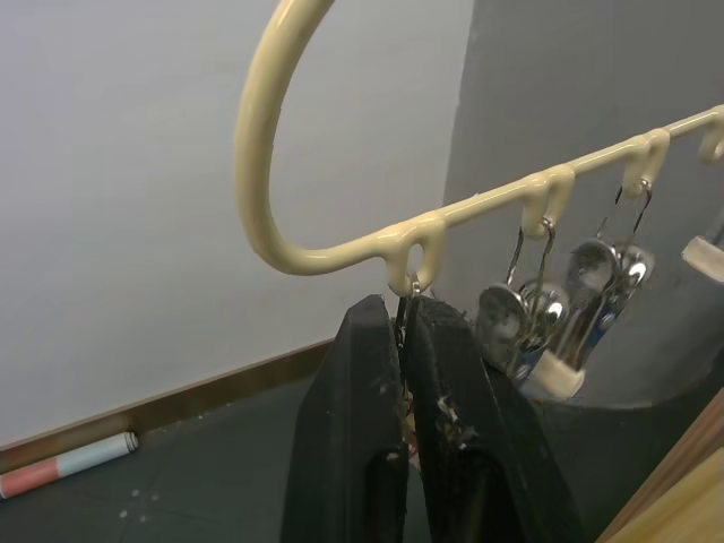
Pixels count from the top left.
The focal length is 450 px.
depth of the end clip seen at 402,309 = 3.7 in
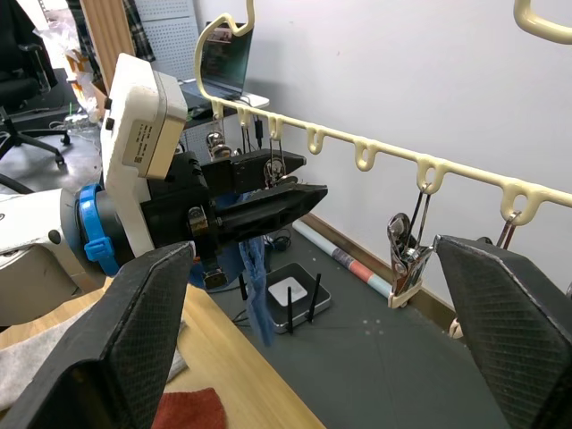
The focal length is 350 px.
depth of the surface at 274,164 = 9.5 in
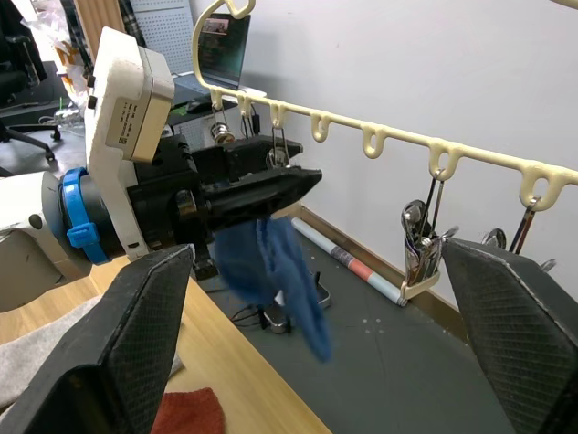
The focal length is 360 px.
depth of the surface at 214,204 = 7.7 in
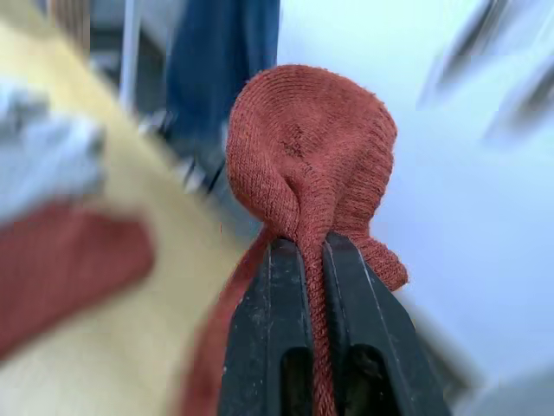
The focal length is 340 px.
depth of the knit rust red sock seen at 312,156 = 4.3 in
